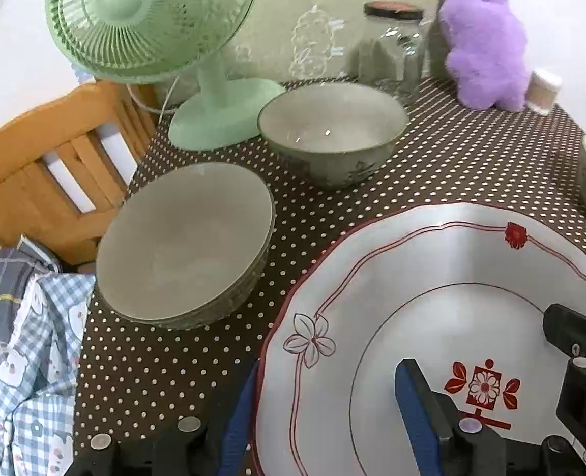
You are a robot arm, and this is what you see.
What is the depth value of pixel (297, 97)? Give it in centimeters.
28.5
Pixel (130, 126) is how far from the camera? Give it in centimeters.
45.6
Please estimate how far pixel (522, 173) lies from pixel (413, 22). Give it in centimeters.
21.6
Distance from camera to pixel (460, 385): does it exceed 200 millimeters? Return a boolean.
False
